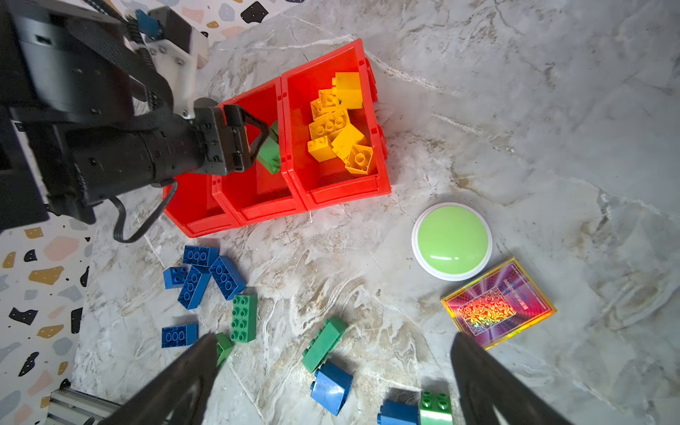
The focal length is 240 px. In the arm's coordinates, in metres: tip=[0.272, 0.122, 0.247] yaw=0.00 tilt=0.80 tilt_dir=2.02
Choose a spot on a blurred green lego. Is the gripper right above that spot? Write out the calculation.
Blurred green lego: pixel (270, 150)
Going straight down, the gripper lands at: (407, 294)
Gap right in the picture ≈ -0.188 m
Gap up in the picture ≈ 0.201 m
Picture right, in the arm's axes = (cos(yaw), sin(yaw)) = (cos(0.00), sin(0.00)) = (1.000, 0.000)
Picture up, in the arm's axes = (-sin(yaw), cos(yaw)) = (0.000, 1.000)
Move = gap right × picture right + gap up × picture up = -0.188 × (1.000, 0.000) + 0.201 × (0.000, 1.000) = (-0.188, 0.201) m
New position = tip + move = (0.272, 0.122) + (-0.188, 0.201) = (0.084, 0.323) m
Distance to move = √((-0.188)² + 0.201²) = 0.275 m
Lined up (within 0.02 m)? 0.275 ≥ 0.02, so no
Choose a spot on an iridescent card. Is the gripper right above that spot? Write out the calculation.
Iridescent card: pixel (498, 304)
Going straight down, the gripper lands at: (407, 294)
Gap right in the picture ≈ 0.093 m
Gap up in the picture ≈ -0.005 m
Picture right, in the arm's axes = (cos(yaw), sin(yaw)) = (cos(0.00), sin(0.00)) = (1.000, 0.000)
Picture up, in the arm's axes = (-sin(yaw), cos(yaw)) = (0.000, 1.000)
Move = gap right × picture right + gap up × picture up = 0.093 × (1.000, 0.000) + (-0.005) × (0.000, 1.000) = (0.093, -0.005) m
New position = tip + move = (0.272, 0.122) + (0.093, -0.005) = (0.365, 0.117) m
Distance to move = √(0.093² + (-0.005)²) = 0.093 m
Lined up (within 0.02 m)? 0.093 ≥ 0.02, so no
